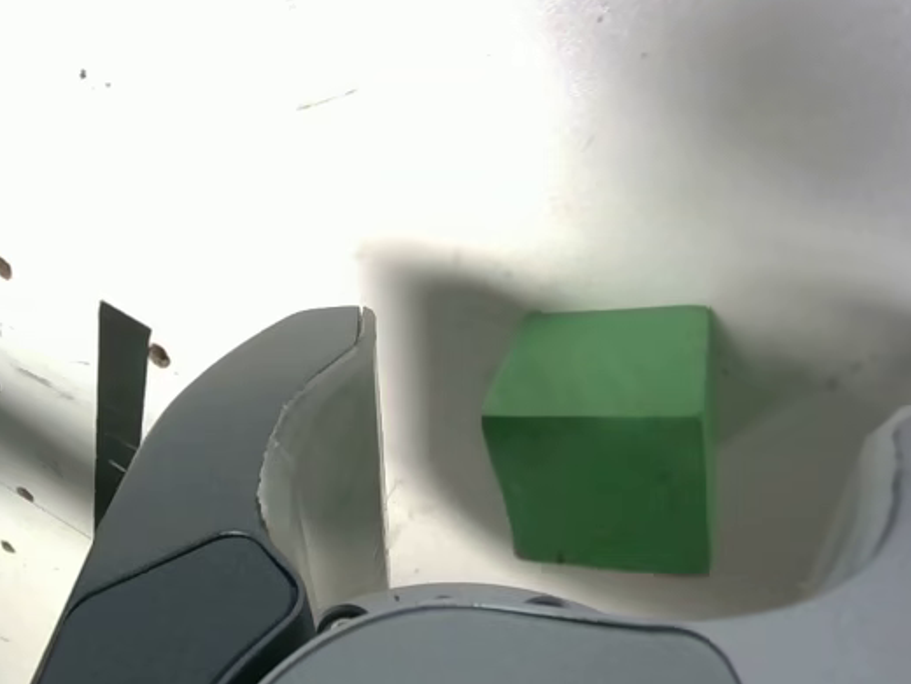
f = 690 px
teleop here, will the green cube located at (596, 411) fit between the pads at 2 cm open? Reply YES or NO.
NO

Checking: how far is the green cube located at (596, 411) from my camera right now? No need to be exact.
Depth: 5 in.

